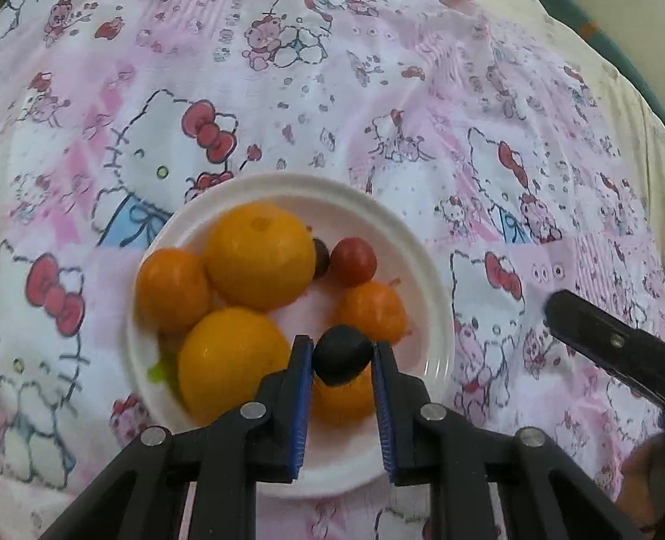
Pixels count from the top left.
Q1. What's the range from the camera to the spot at pixel (x=84, y=322)? (in inches) Return JSON.
A1. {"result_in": 5.7}

Q2. closest to cam between the spot at pixel (x=554, y=306) and the spot at pixel (x=146, y=270)? Return JSON.
A2. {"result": "spot at pixel (x=554, y=306)"}

Q3. Okay, the spot at pixel (x=534, y=371) versus the spot at pixel (x=357, y=384): which one's closer to the camera? Return JSON.
A3. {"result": "spot at pixel (x=357, y=384)"}

Q4. What depth would a depth sensor at the camera report for the spot at pixel (x=301, y=8)? (in inches) Return JSON.
A4. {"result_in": 10.5}

Q5. Give the depth of the spot at pixel (x=349, y=406) relative to the camera. (in inches) Return JSON.
A5. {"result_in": 6.7}

